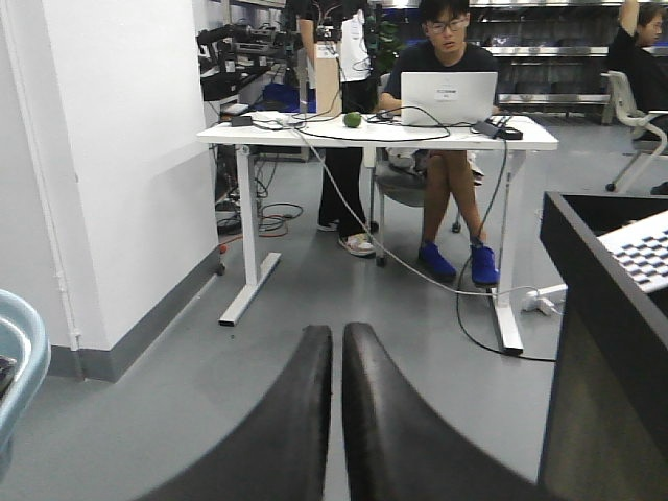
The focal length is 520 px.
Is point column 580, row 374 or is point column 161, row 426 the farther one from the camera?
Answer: point column 161, row 426
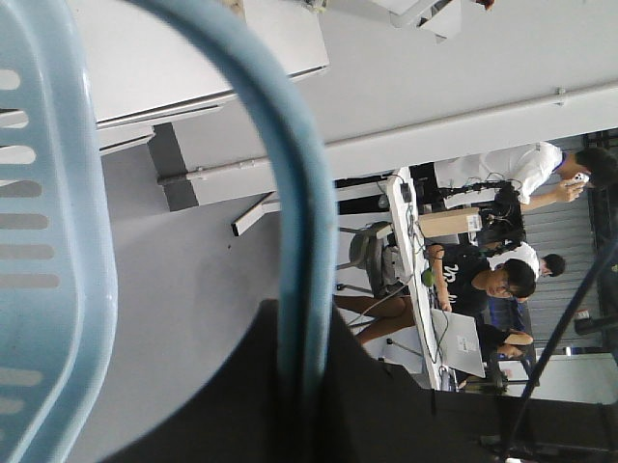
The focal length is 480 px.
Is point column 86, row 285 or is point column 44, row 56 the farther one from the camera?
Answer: point column 86, row 285
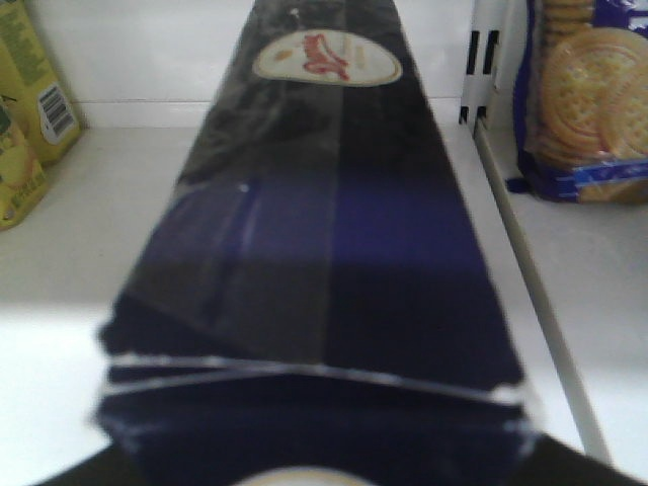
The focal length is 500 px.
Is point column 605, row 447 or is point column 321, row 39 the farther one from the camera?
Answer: point column 605, row 447
